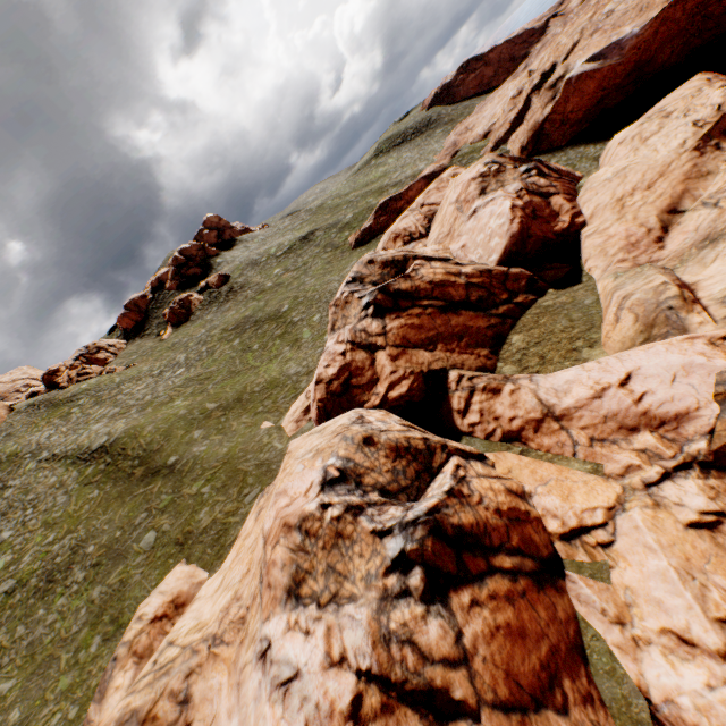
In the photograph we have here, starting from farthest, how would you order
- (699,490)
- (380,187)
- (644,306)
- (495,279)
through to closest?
(380,187)
(495,279)
(644,306)
(699,490)

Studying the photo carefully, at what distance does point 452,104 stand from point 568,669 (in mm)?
90479

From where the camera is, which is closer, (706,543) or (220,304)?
(706,543)

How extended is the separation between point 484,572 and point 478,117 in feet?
218

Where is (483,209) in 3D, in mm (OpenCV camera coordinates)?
(9464, -12042, 28438)

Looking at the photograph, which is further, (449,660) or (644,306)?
(644,306)

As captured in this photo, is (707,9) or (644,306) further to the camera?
(707,9)

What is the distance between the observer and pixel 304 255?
5475 centimetres

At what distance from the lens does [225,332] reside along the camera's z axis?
47.1 meters

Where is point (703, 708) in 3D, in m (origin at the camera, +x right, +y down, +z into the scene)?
(8.19, 8.30, 8.73)

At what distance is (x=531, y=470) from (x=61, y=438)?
152 ft

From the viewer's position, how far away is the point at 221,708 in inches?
472

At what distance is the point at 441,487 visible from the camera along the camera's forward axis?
1392cm

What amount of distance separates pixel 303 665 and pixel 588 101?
1962 inches

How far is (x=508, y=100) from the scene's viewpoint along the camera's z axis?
49031mm

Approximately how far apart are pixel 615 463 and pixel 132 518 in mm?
29914

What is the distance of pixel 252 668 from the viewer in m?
11.4

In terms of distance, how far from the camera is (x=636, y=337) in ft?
54.6

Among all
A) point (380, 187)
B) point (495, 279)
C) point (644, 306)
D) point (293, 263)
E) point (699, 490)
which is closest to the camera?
point (699, 490)

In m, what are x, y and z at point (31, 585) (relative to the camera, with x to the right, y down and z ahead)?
(-22.87, 15.36, 25.02)

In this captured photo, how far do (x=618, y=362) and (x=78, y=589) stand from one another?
33674 mm

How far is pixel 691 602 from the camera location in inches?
394

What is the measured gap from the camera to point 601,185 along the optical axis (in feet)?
84.4
